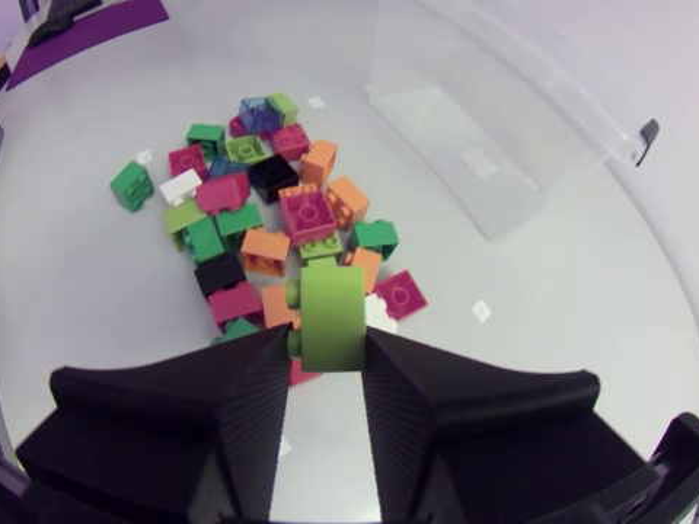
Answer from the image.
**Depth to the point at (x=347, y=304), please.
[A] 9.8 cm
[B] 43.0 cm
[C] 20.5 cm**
A

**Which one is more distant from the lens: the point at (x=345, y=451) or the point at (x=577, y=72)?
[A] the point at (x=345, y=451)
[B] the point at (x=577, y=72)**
B

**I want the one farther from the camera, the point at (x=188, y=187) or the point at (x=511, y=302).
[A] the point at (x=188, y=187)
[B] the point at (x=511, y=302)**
B

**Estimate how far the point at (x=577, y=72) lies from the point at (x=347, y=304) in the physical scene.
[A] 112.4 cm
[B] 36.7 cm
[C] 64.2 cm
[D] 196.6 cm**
B

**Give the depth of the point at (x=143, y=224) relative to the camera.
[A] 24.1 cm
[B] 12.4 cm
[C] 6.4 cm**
A

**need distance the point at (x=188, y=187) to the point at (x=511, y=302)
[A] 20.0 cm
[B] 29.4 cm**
B

